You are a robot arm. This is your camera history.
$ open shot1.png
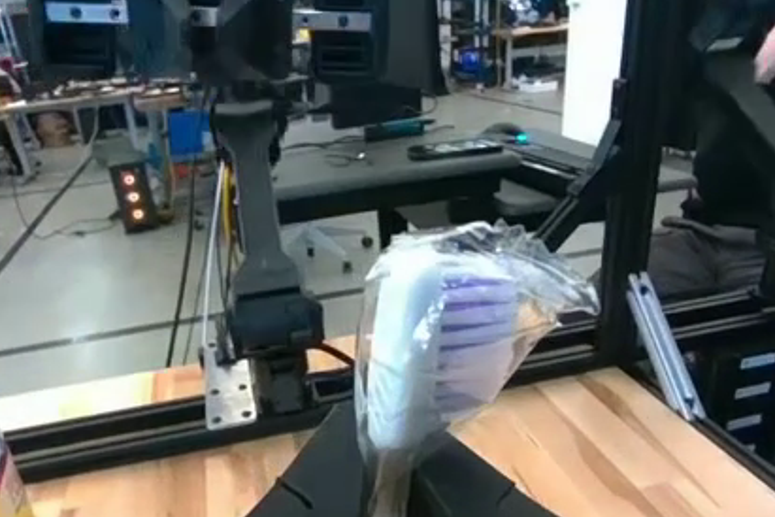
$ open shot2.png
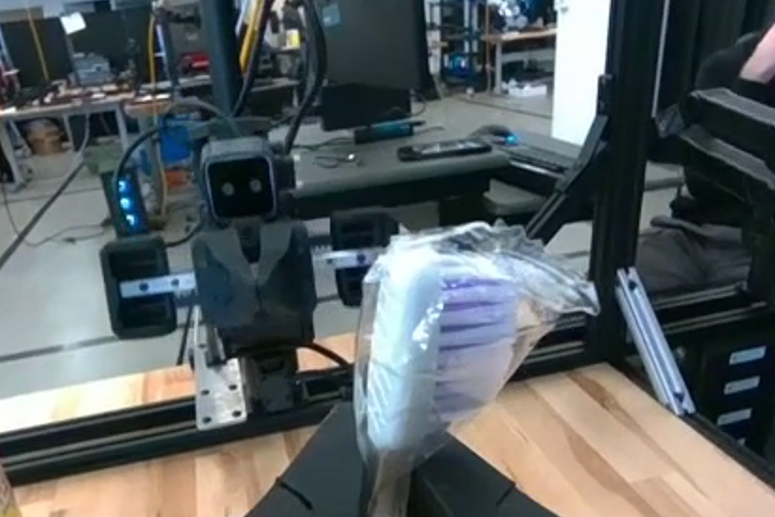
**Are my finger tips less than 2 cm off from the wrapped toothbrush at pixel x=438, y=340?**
No.

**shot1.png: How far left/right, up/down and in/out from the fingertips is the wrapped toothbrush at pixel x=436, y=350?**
Right: 0.4 cm, up: 2.7 cm, back: 2.7 cm.

